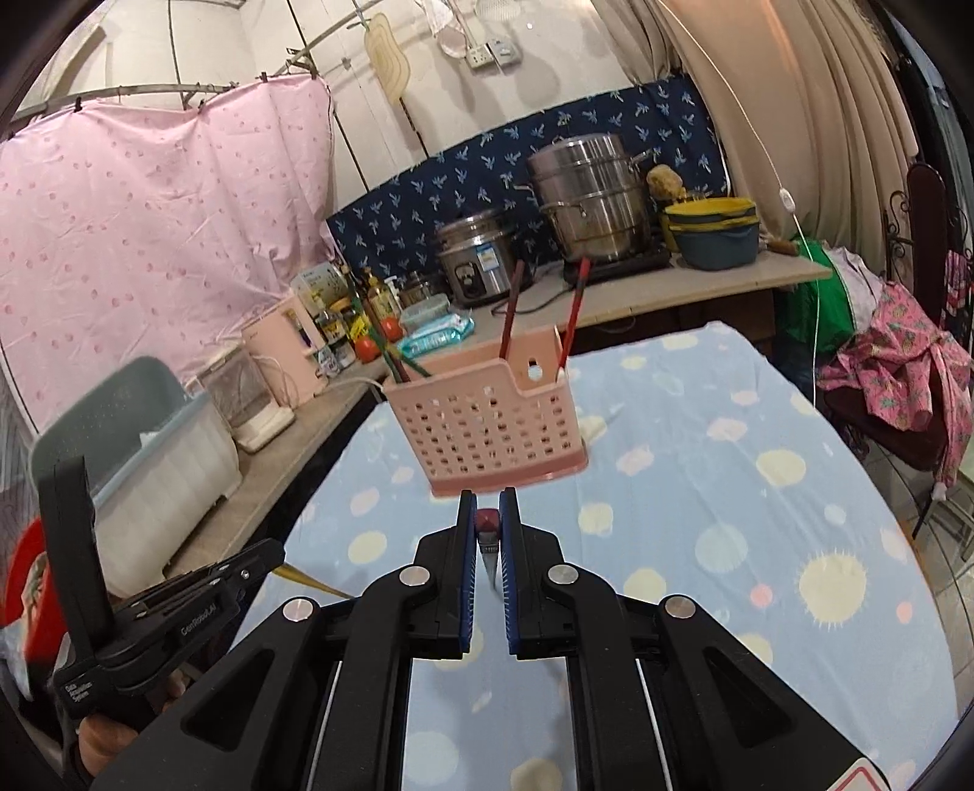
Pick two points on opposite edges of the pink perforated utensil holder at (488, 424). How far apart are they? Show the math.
Real span ≈ 17.9 cm
Edge pixels: (406, 437), (571, 397)
Apparent span = √((571 - 406)² + (437 - 397)²) = 170 px
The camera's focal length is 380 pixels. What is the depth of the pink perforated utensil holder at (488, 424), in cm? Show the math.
Depth = focal length · real span / apparent span = 380 · 17.9 / 170 = 40.0 cm
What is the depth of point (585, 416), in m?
0.473
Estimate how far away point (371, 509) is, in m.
0.454
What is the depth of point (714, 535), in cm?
25.9
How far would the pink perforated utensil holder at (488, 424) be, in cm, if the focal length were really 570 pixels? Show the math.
Depth = focal length · real span / apparent span = 570 · 17.9 / 170 = 60.0 cm
